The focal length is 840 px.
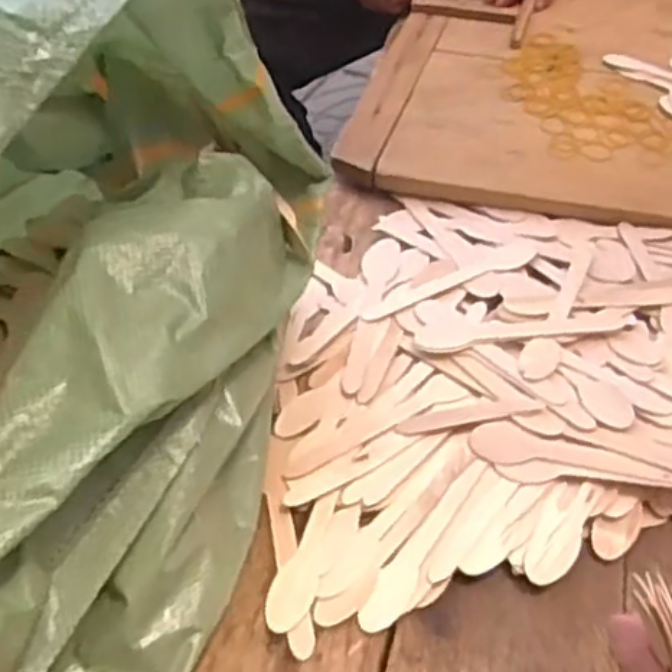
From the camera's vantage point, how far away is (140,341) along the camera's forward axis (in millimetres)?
442

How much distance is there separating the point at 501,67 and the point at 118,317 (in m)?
0.555

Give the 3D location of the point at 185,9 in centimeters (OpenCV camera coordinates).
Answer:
(-8.5, -18.9, 49.5)

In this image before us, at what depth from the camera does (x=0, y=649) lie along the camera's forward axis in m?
0.389

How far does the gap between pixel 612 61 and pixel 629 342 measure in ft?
1.323

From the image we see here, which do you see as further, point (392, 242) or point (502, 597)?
point (392, 242)

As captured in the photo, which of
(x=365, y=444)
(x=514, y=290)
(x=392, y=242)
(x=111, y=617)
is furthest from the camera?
(x=392, y=242)

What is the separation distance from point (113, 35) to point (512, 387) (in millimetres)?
354

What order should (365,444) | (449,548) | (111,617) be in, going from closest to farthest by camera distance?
(111,617) → (449,548) → (365,444)

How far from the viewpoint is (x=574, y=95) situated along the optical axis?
812 millimetres

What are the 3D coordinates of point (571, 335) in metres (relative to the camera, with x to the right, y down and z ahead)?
(0.174, 0.000, 0.605)

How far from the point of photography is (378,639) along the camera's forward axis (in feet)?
1.699

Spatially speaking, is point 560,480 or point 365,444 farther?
point 365,444

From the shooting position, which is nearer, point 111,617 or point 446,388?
point 111,617

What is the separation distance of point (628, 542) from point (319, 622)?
0.631 feet

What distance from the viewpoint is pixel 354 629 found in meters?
0.524

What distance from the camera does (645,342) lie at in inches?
23.23

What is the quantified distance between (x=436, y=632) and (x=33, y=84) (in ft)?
1.188

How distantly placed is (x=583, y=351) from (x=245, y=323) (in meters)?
0.244

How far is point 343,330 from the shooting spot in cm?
66.1

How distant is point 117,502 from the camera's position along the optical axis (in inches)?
18.35

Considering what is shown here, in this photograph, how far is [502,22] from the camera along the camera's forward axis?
901mm

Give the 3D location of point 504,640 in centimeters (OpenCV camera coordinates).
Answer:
(10.0, 17.5, 50.0)
